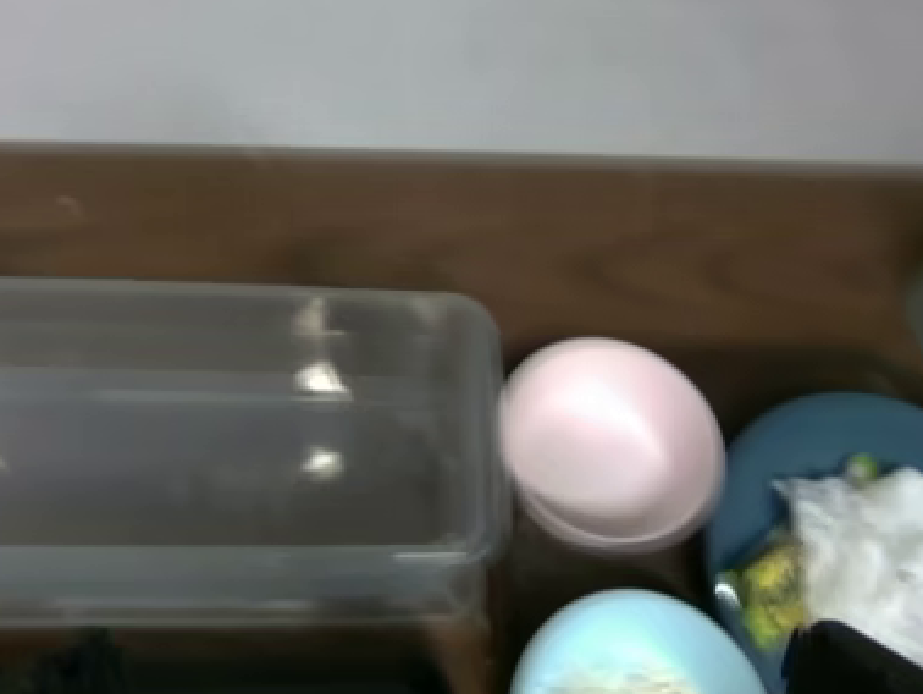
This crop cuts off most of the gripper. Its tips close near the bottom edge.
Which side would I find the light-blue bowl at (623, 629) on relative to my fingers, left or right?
Pretty sure it's right.
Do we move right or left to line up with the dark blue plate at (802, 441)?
Right, that's it.
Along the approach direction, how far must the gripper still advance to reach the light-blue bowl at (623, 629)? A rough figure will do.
Around 0.23 m to go.
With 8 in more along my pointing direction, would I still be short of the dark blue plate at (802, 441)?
Yes.
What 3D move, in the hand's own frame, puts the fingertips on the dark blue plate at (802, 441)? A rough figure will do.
In the end effector's own frame, reaching the dark blue plate at (802, 441) takes a move of 0.20 m right, 0.16 m down and 0.33 m forward.
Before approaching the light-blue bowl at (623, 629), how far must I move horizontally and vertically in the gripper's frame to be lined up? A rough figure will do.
The gripper should go 0.09 m right and 0.21 m down.
